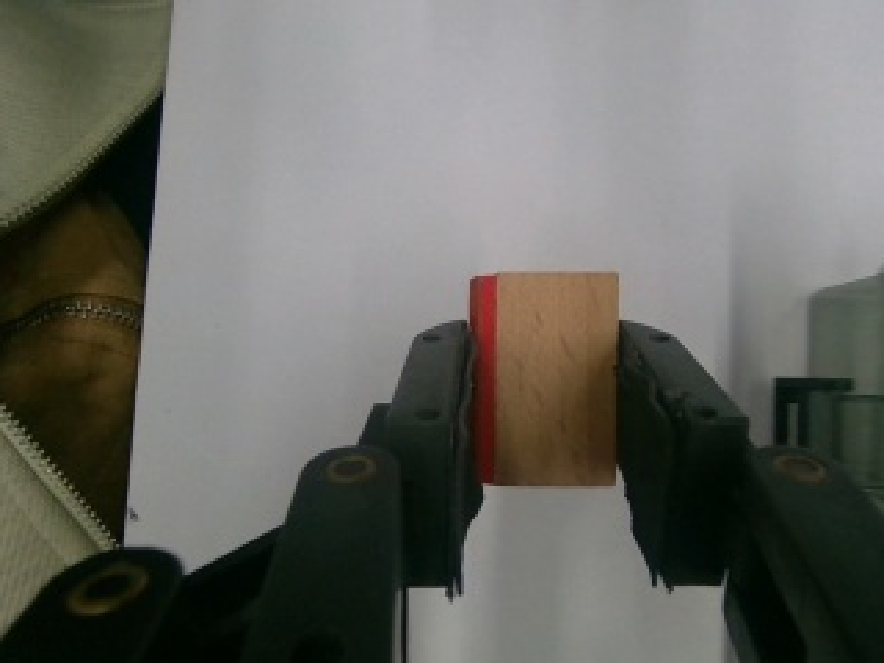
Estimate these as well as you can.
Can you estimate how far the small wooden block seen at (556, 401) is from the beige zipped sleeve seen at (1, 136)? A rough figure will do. approx 8 inches
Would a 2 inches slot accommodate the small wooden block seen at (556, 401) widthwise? Yes.
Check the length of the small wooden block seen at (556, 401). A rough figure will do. It's 1 inch long.
